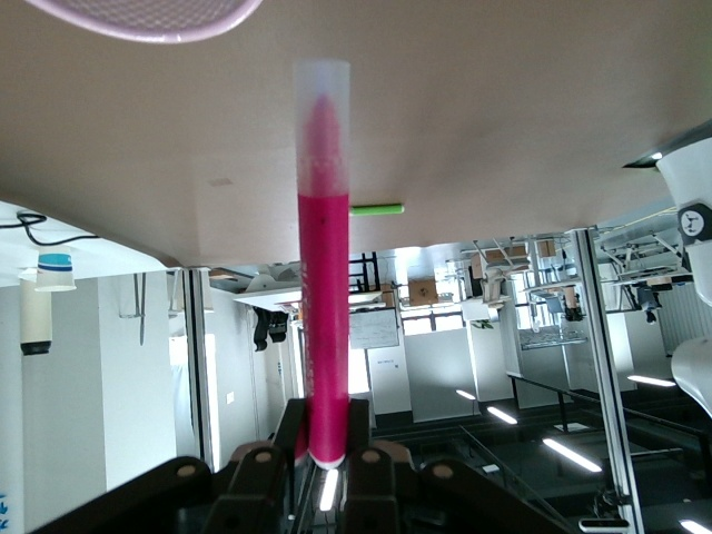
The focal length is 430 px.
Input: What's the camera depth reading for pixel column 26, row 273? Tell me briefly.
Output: Maybe 105.7 cm.
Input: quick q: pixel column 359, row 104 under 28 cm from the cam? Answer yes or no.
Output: no
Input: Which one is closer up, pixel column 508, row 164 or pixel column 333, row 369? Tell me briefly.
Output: Pixel column 333, row 369, by the look of it.
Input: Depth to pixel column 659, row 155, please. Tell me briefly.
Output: I'd estimate 70.0 cm.
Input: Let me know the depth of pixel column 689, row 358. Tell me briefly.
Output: 68.2 cm or so.
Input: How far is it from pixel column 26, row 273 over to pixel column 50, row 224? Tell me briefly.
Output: About 47.1 cm.
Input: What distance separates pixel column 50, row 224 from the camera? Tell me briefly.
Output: It's about 71.2 cm away.
